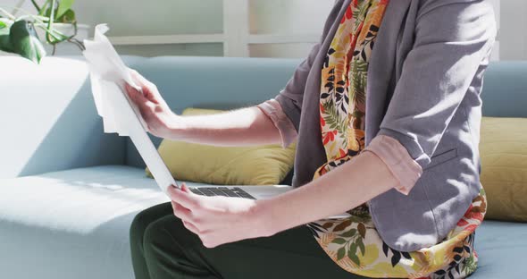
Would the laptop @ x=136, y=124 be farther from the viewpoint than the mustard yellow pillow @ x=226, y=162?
No
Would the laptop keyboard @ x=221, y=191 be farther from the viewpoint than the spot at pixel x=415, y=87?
Yes
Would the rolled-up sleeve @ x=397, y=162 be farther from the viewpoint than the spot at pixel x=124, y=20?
No
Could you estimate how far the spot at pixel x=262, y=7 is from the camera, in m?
Around 3.236 metres
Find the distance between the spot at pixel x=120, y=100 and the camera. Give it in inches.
Around 65.0 inches
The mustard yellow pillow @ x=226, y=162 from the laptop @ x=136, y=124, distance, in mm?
Around 1055 millimetres
